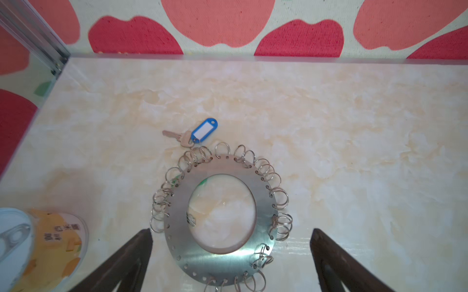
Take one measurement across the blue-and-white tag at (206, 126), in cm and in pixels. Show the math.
True size ≈ 4.9 cm
Opposite edges: (192, 141), (215, 119)
Apparent size = √((215 − 192)² + (141 − 119)²) = 32 px
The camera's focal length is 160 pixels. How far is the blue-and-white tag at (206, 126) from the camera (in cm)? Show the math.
Distance = focal length × true size ÷ apparent size = 160 × 4.9 ÷ 32 = 24.5 cm
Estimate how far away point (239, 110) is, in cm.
27.3
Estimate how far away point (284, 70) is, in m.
0.312
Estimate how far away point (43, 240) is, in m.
0.147
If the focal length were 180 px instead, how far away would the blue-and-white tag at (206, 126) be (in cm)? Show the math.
Distance = focal length × true size ÷ apparent size = 180 × 4.9 ÷ 32 = 27.6 cm
